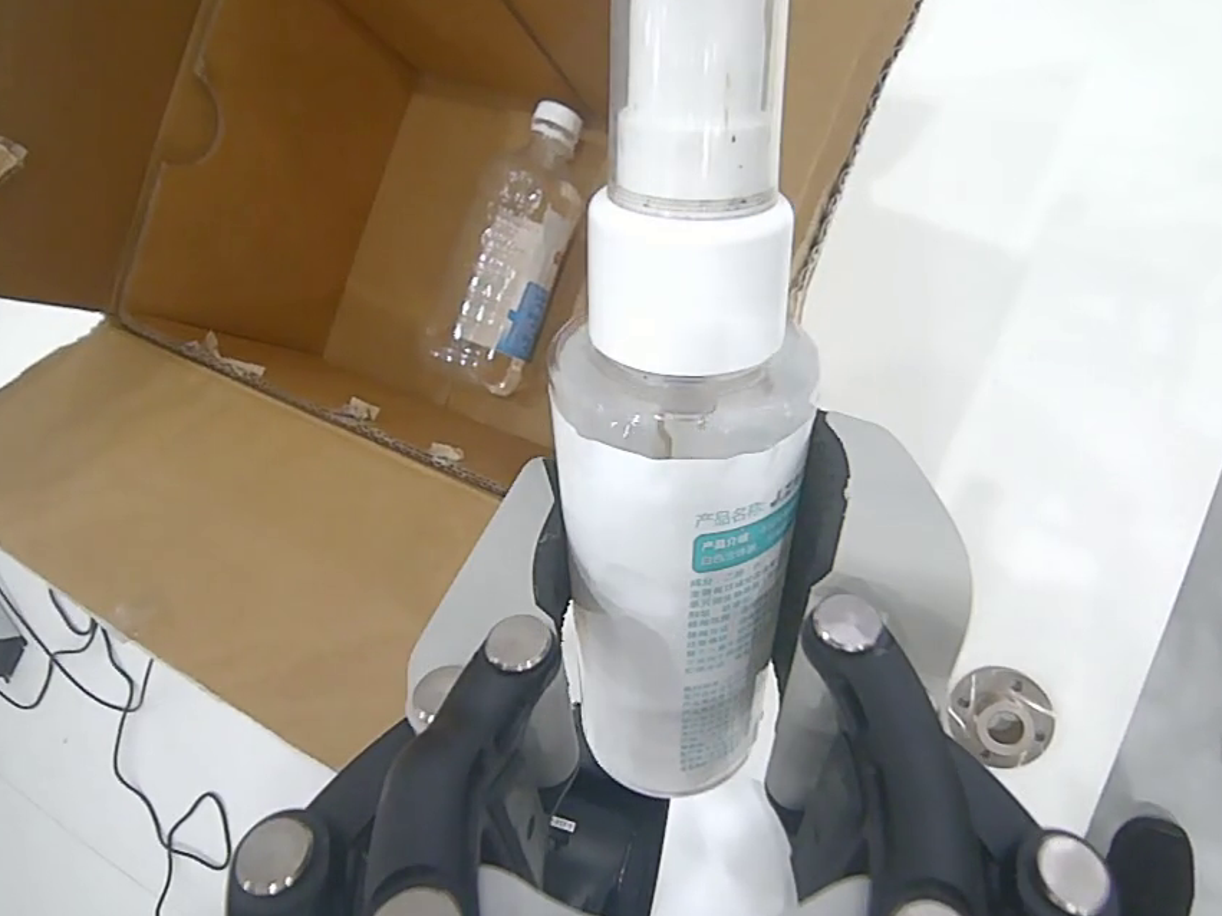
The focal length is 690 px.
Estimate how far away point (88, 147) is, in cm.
30.7
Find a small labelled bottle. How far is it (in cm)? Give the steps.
Pixel: (526, 204)
Opposite edges: (466, 381), (561, 104)
Span in pixels = √((561 - 466)² + (381 - 104)²) = 293 px
Real span ≈ 18.2 cm
Distance from the camera = focal length · real span / span in pixels = 690 · 18.2 / 293 = 42.9 cm
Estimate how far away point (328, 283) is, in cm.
48.4
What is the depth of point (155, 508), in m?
0.28
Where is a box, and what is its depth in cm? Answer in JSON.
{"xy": [239, 125], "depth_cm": 38.2}
